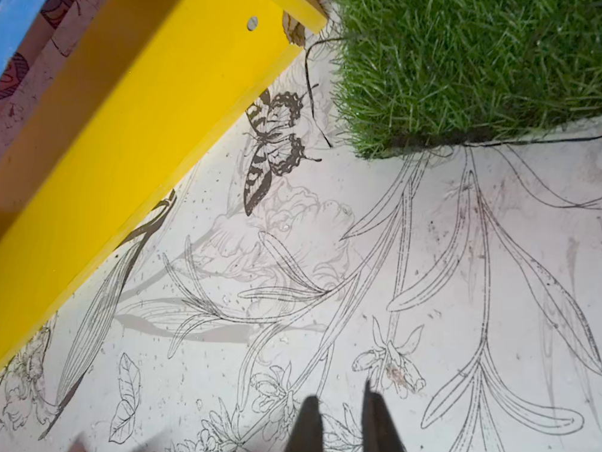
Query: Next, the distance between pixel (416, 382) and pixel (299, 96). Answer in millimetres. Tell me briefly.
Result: ~170 mm
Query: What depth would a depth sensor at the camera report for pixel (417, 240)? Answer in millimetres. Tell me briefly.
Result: Approximately 206 mm.
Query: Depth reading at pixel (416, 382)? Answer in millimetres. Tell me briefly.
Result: 204 mm from the camera.
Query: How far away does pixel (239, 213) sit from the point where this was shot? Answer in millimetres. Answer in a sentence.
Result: I'd estimate 283 mm.
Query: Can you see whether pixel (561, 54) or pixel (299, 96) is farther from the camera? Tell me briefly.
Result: Looks like pixel (299, 96).
